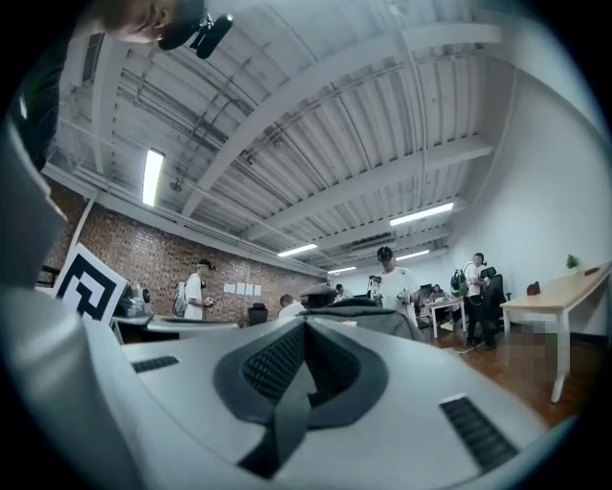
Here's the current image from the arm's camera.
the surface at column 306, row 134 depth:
155.3 cm
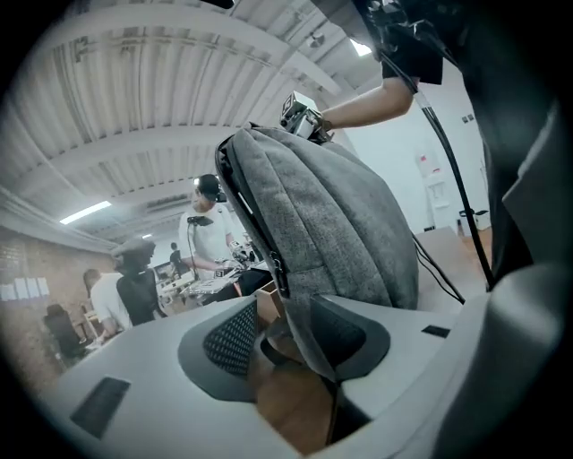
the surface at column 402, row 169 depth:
152.3 cm
